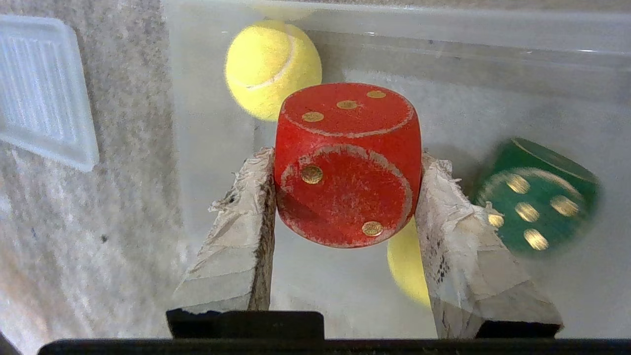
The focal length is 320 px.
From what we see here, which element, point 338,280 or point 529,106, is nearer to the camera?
point 529,106

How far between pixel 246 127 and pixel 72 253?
51.9 cm

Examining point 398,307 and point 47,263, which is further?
point 47,263

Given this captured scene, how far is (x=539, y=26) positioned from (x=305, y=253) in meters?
0.248

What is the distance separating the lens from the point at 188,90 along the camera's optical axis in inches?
13.08

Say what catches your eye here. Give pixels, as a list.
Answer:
- red rounded-corner die (347, 165)

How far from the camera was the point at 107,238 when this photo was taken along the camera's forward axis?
50.5cm

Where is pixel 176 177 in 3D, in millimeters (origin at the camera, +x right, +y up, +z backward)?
(-169, 2, -378)

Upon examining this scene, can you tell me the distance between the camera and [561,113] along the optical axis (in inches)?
7.30

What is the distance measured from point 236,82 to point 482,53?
15.9 centimetres

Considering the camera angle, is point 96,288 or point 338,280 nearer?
point 338,280

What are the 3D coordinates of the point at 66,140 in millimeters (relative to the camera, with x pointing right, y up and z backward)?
(-392, 60, -490)

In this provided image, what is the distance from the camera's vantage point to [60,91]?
45.9 cm

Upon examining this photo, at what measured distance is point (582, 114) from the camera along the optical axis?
7.09 inches

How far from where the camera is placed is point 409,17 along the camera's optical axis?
20.9 cm

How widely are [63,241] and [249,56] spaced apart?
621 mm

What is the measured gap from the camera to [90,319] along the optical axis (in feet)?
2.060

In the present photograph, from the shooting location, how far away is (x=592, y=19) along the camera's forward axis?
168 mm
